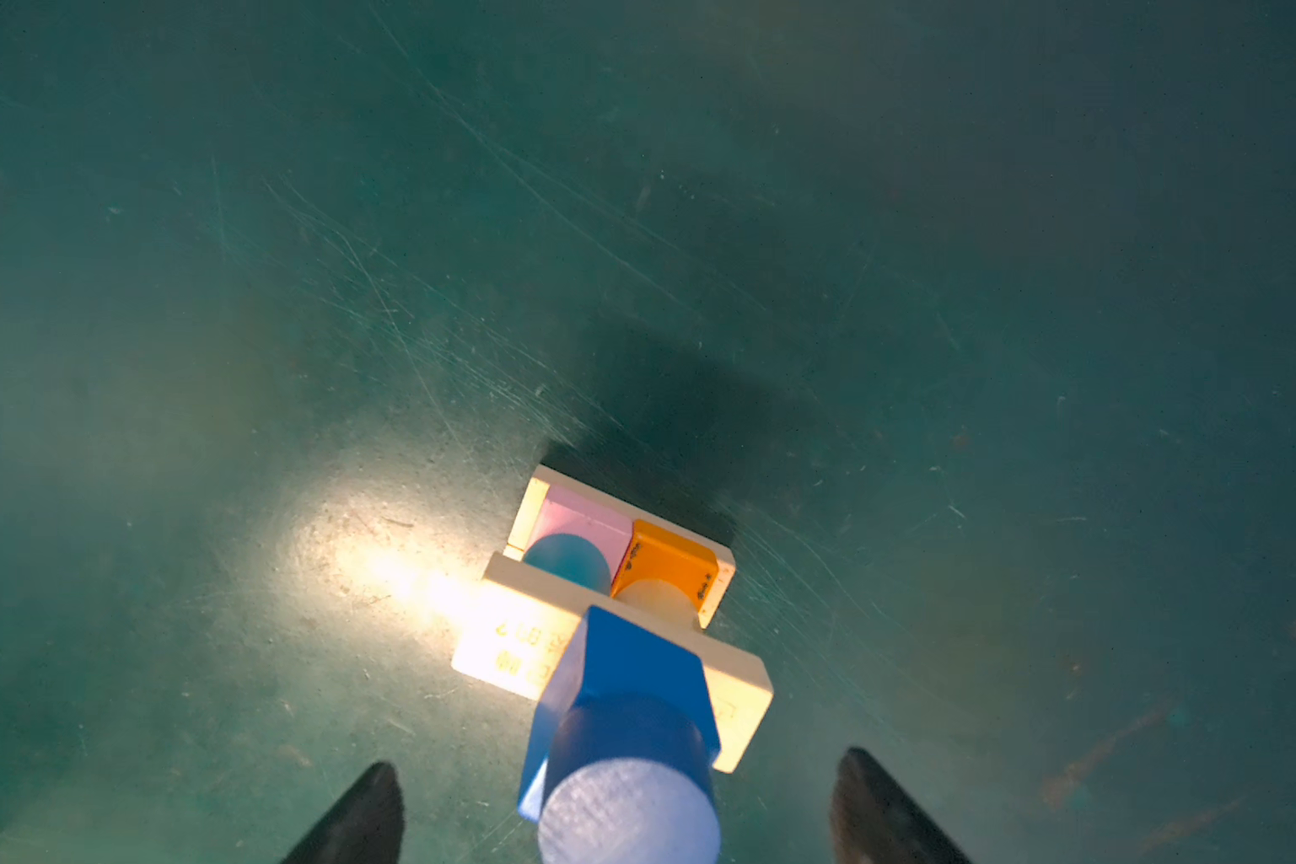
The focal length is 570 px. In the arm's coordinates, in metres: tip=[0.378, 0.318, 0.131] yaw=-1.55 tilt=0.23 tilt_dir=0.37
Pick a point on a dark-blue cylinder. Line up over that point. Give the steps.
Dark-blue cylinder: at (629, 833)
Going straight down, the gripper lands at: (597, 787)
Gap right in the picture ≈ 0.005 m
Gap up in the picture ≈ 0.007 m (measured in the arm's xy plane; from this camera angle, the point appears below the landing spot)
Picture right, in the arm's axes = (cos(yaw), sin(yaw)) = (cos(-1.55), sin(-1.55)) = (0.021, -1.000)
Picture up, in the arm's axes = (-sin(yaw), cos(yaw)) = (1.000, 0.021)
Move = gap right × picture right + gap up × picture up = 0.005 × (0.021, -1.000) + 0.007 × (1.000, 0.021) = (0.007, -0.005) m
Target = tip + move = (0.378, 0.318) + (0.007, -0.005) = (0.385, 0.313) m
Distance to move = √(0.007² + (-0.005)²) = 0.009 m
Lined up already (within 0.02 m)? 0.009 < 0.02, so yes
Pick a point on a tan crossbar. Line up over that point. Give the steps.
Tan crossbar: at (515, 643)
Going straight down, the gripper lands at: (597, 787)
Gap right in the picture ≈ -0.022 m
Gap up in the picture ≈ 0.003 m
Picture right, in the arm's axes = (cos(yaw), sin(yaw)) = (cos(-1.55), sin(-1.55)) = (0.021, -1.000)
Picture up, in the arm's axes = (-sin(yaw), cos(yaw)) = (1.000, 0.021)
Move = gap right × picture right + gap up × picture up = -0.022 × (0.021, -1.000) + 0.003 × (1.000, 0.021) = (0.003, 0.022) m
Target = tip + move = (0.378, 0.318) + (0.003, 0.022) = (0.381, 0.340) m
Distance to move = √(0.003² + 0.022²) = 0.022 m
Lined up already (within 0.02 m)? 0.022 ≥ 0.02, so no
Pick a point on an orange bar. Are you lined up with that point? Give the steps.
Orange bar: at (667, 557)
Going straight down, the gripper lands at: (597, 787)
Gap right in the picture ≈ 0.014 m
Gap up in the picture ≈ 0.003 m
Picture right, in the arm's axes = (cos(yaw), sin(yaw)) = (cos(-1.55), sin(-1.55)) = (0.021, -1.000)
Picture up, in the arm's axes = (-sin(yaw), cos(yaw)) = (1.000, 0.021)
Move = gap right × picture right + gap up × picture up = 0.014 × (0.021, -1.000) + 0.003 × (1.000, 0.021) = (0.003, -0.014) m
Target = tip + move = (0.378, 0.318) + (0.003, -0.014) = (0.381, 0.304) m
Distance to move = √(0.003² + (-0.014)²) = 0.014 m
Lined up (within 0.02 m)? 0.014 < 0.02, so yes
